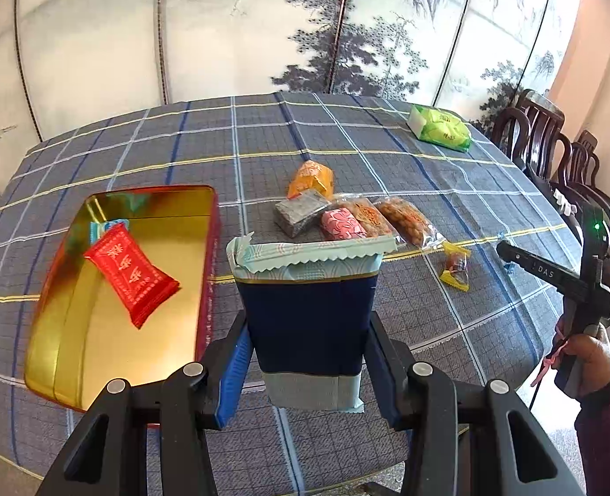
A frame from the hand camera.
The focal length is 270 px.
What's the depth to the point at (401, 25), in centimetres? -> Around 60.7 cm
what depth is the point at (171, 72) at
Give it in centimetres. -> Around 57.7 cm
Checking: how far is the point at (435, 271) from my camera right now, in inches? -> Around 11.9 in
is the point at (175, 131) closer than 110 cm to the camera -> Yes
